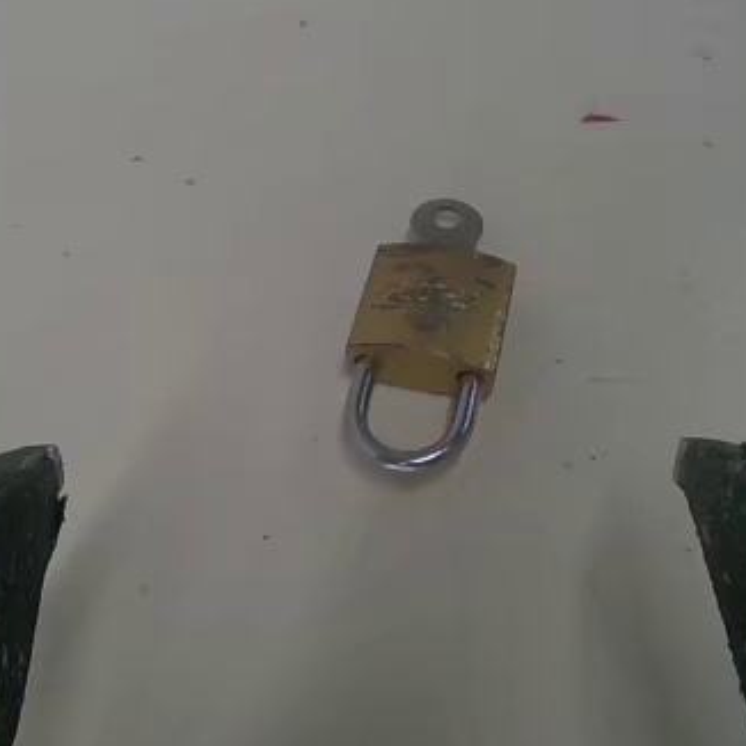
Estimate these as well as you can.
### check: width of the brass padlock < 1 centimeter? (Y/N)
N.

### How far from the camera would you say the brass padlock is, in centimeters?
14.6 centimeters.

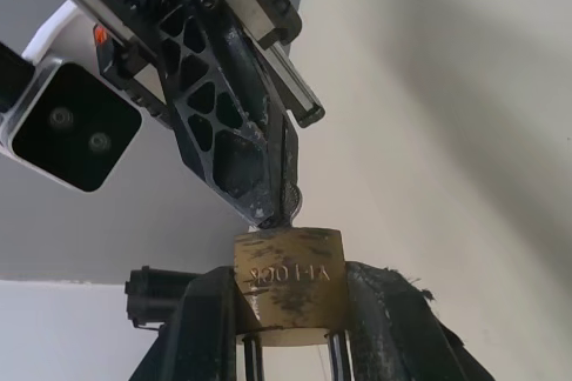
### check: width of the small golden-brass padlock < 0.9 centimeters? (Y/N)
N.

### How far from the camera would you say the small golden-brass padlock is, in centimeters?
9.3 centimeters.

